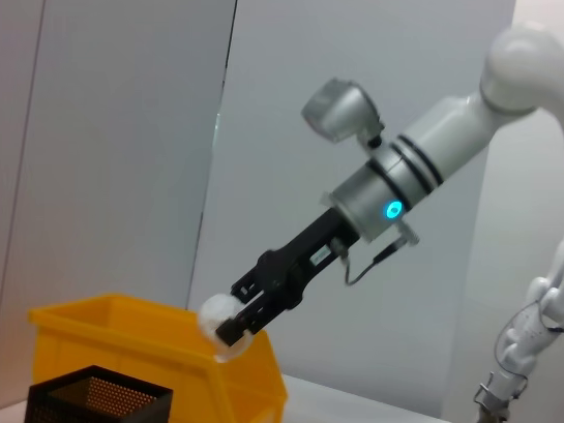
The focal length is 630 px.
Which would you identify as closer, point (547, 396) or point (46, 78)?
point (46, 78)

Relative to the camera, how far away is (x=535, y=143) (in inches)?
97.52

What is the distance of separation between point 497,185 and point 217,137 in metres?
1.78

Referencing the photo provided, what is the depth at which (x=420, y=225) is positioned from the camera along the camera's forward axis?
35.50 inches

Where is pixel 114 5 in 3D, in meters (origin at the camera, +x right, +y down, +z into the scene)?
(-0.181, -0.223, 0.683)

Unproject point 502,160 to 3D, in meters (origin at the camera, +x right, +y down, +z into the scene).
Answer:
(0.844, -0.195, 2.469)

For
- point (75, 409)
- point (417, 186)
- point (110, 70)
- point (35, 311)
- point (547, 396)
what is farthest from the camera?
point (547, 396)

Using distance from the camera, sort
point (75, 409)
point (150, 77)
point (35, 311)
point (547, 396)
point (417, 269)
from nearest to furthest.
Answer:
point (75, 409) → point (35, 311) → point (150, 77) → point (417, 269) → point (547, 396)

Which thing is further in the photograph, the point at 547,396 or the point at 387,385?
the point at 547,396

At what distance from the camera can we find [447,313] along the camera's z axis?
2.927 feet

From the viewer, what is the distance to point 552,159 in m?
2.47

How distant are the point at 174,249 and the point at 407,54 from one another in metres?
0.43

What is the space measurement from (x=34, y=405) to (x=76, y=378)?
0.168ft

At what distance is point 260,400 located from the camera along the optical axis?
0.62 m

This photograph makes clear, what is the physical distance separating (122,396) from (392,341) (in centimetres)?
52.8

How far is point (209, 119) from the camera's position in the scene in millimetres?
943

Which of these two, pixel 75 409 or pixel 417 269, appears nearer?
pixel 75 409

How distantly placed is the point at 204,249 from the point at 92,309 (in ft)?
1.13

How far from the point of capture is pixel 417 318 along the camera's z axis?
901 mm

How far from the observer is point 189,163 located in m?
0.91

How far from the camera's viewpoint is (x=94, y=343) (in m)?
0.54

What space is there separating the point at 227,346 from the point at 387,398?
40.0 centimetres

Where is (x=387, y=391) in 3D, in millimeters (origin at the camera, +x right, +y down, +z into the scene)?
(150, 258, 909)
